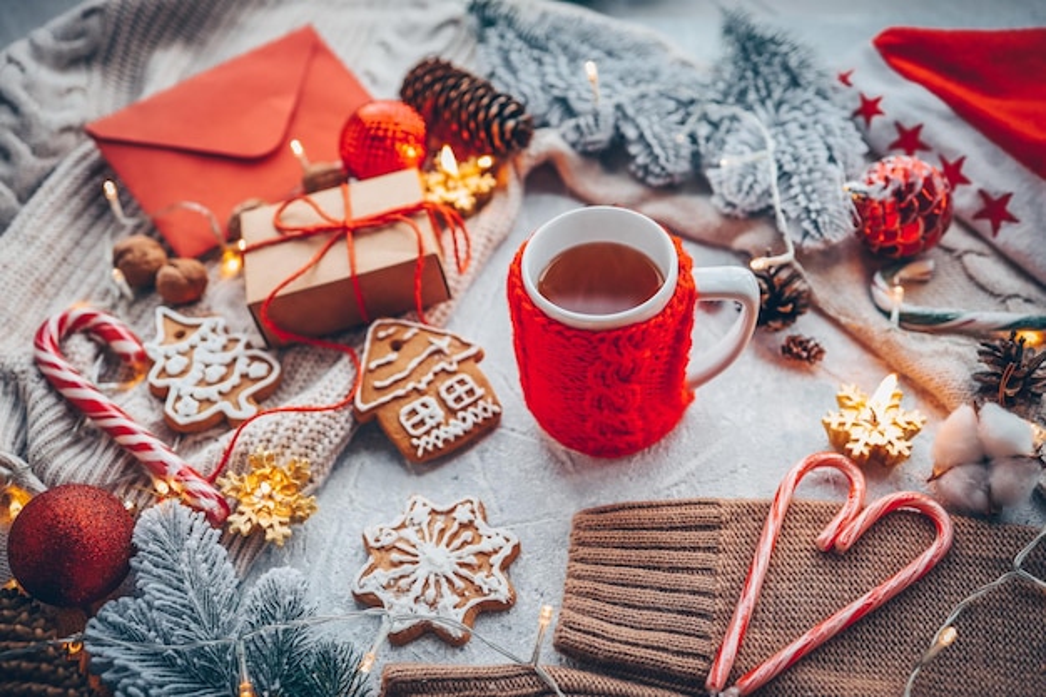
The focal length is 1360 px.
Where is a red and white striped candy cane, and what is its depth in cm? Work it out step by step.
Pixel: (767, 552)
Opposite edges: (705, 686), (841, 455)
Size in the image = √((841 - 705)² + (686 - 455)²) = 268 px
True size ≈ 13.4 cm
Depth = focal length × true size / size in the image = 1360 × 13.4 / 268 = 68.0 cm
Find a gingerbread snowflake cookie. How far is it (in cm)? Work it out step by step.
Pixel: (436, 569)
Opposite edges: (353, 590), (518, 547)
Size in the image = √((518 - 353)² + (590 - 547)²) = 171 px
True size ≈ 8.9 cm
Depth = focal length × true size / size in the image = 1360 × 8.9 / 171 = 70.8 cm
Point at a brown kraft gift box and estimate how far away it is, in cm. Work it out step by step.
Pixel: (333, 271)
Opposite edges: (246, 286), (438, 234)
Size in the image = √((438 - 246)² + (286 - 234)²) = 199 px
True size ≈ 11.2 cm
Depth = focal length × true size / size in the image = 1360 × 11.2 / 199 = 76.5 cm
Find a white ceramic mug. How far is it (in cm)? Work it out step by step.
Pixel: (639, 336)
Opposite edges: (548, 430), (685, 253)
Size in the image = √((685 - 548)² + (430 - 253)²) = 224 px
True size ≈ 11.3 cm
Depth = focal length × true size / size in the image = 1360 × 11.3 / 224 = 68.6 cm
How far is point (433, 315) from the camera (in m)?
0.799
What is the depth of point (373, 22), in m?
0.939
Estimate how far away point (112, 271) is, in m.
0.808
